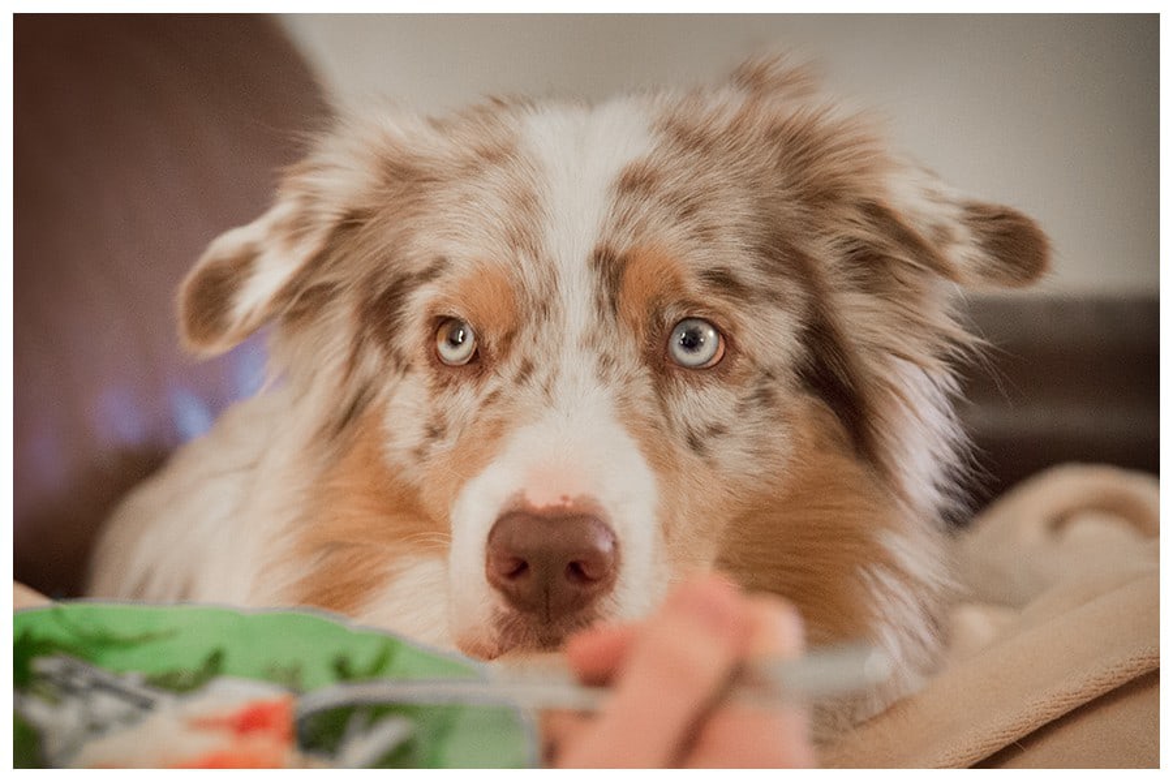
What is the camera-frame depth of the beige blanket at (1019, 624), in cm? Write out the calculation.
Edges: (822, 750), (1159, 750)
True size across the view ≈ 9.7 cm
Size in the image = 1159 − 822 = 337 px
Focal length ≈ 2340 px
Distance = focal length × true size / size in the image = 2340 × 9.7 / 337 = 67.4 cm
